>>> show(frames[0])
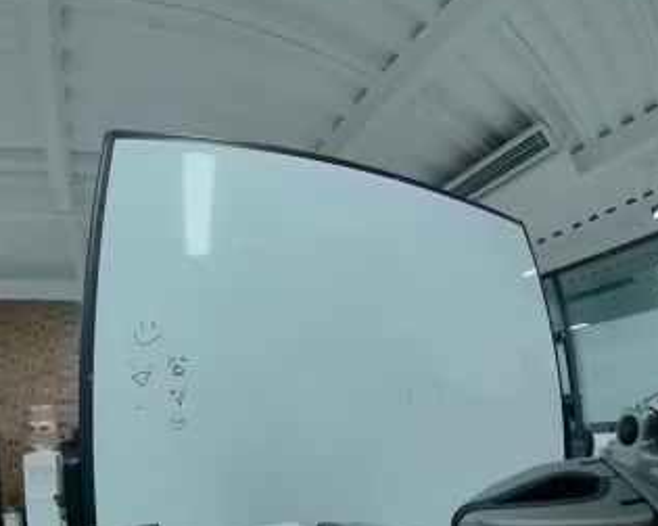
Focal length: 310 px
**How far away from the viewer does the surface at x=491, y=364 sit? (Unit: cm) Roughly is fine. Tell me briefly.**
Roughly 71 cm.

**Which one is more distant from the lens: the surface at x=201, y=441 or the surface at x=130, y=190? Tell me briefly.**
The surface at x=130, y=190, by depth.

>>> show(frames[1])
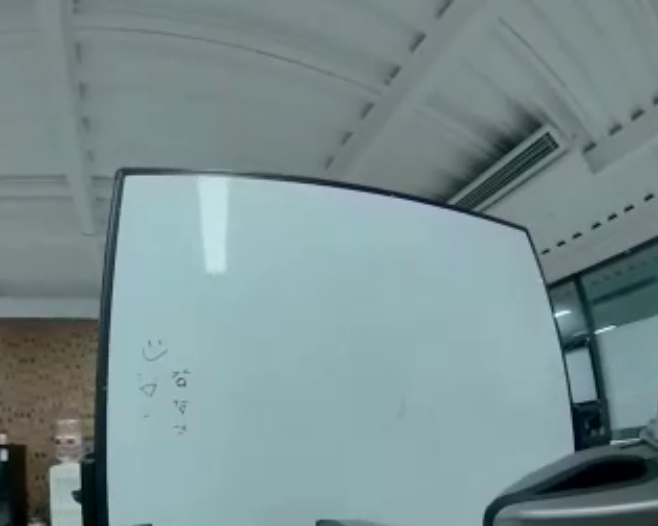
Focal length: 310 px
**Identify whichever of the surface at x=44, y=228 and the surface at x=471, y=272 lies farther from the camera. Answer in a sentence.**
The surface at x=44, y=228 is further.

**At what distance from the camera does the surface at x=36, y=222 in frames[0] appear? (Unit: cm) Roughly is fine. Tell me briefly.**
213 cm from the camera.

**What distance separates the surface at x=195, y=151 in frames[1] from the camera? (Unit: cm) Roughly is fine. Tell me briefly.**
Looks like 210 cm.

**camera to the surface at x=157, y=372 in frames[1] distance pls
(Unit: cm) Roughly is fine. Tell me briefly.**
Close to 42 cm.

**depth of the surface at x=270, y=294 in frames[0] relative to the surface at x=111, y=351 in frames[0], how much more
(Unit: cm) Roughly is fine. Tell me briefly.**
Roughly 16 cm.

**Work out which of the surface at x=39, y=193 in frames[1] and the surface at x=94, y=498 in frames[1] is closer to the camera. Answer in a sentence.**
The surface at x=94, y=498 in frames[1] is in front.

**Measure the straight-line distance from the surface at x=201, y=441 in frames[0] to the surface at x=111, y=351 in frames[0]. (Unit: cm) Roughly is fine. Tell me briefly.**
Best guess: 18 cm.

